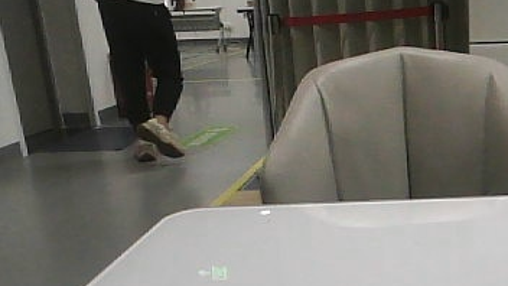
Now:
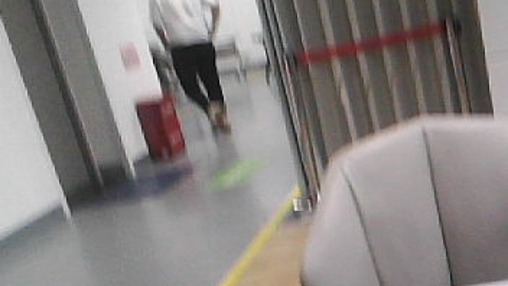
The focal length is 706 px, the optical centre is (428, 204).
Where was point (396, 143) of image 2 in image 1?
[372, 64]
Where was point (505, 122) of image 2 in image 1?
[482, 58]
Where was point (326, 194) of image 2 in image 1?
[297, 106]
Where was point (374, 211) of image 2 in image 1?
[342, 129]
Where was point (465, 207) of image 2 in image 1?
[433, 138]
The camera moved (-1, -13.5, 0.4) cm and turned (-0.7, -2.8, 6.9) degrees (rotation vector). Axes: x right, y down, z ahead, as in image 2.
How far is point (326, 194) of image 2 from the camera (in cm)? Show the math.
Match in image 1: (297, 106)
Lens distortion: small
Without the rotation = (297, 106) rotated by (0.7, 2.8, -6.9) degrees = (321, 112)
Disparity in y = 112 - 194 = -82 px
Pixels from centre = 112 - 204 = -92 px
Depth = (focal length × move down - pixels from centre × move ahead) / disparity = (706 × (-13.5) - (-92) × 0.4) / (-82) = (-9531 - (-36.8)) / (-82) = -9494.2 / (-82) = 115.8 cm
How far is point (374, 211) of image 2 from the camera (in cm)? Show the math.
Match in image 1: (342, 129)
Lens distortion: small
Without the rotation = (342, 129) rotated by (0.7, 2.8, -6.9) degrees = (368, 129)
Disparity in y = 129 - 211 = -82 px
Pixels from centre = 129 - 204 = -75 px
Depth = (focal length × move down - pixels from centre × move ahead) / disparity = (706 × (-13.5) - (-75) × 0.4) / (-82) = (-9531 - (-30)) / (-82) = -9501 / (-82) = 115.9 cm
